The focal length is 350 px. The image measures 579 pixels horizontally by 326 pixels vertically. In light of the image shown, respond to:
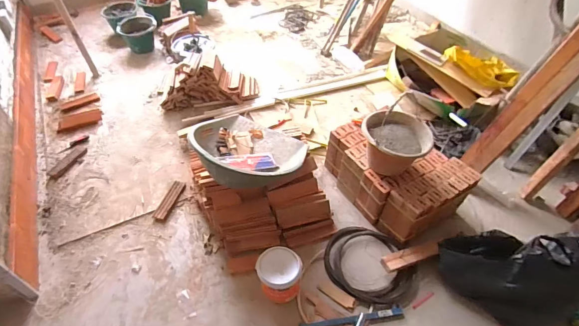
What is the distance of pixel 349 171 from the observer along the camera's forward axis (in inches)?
61.32

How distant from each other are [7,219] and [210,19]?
1.91m

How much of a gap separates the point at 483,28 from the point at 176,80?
67.56 inches

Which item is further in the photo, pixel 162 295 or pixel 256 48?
pixel 256 48

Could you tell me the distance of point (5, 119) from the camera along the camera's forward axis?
1507 mm

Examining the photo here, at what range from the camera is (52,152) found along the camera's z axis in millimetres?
1718

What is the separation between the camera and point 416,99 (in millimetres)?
1826

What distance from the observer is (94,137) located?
5.862 ft

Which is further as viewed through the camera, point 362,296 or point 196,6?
point 196,6

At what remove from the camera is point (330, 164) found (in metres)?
1.66

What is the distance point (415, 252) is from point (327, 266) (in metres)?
0.33

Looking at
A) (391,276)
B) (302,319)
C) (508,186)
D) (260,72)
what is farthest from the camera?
(260,72)

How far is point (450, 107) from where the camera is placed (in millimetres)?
1835

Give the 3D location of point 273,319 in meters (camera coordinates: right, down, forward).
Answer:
(-0.062, 0.564, 1.236)

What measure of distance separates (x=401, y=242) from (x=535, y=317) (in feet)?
1.50

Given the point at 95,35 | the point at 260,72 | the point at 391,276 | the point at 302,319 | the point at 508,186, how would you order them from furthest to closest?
the point at 95,35
the point at 260,72
the point at 508,186
the point at 391,276
the point at 302,319

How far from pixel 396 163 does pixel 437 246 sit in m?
0.34

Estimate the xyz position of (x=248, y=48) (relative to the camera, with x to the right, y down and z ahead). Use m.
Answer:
(-0.284, -0.757, 2.346)

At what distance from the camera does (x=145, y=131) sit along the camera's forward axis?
184.4cm

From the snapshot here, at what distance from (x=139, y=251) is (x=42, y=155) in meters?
0.85

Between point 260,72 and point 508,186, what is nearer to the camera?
point 508,186

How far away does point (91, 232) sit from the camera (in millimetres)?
1426

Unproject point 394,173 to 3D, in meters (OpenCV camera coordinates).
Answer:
(0.398, 0.043, 1.418)
